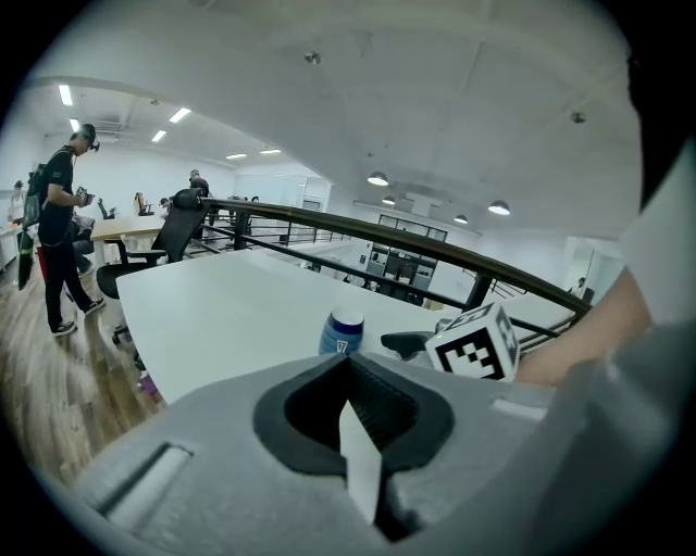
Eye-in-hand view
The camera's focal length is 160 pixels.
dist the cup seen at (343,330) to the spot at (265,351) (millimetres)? 148 mm.
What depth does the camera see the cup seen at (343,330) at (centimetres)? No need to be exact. 25 cm.
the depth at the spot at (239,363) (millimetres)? 221 mm.
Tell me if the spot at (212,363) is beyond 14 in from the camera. No.
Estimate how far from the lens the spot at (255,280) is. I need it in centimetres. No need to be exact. 50 cm.
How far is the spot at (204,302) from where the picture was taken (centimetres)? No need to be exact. 32 cm.
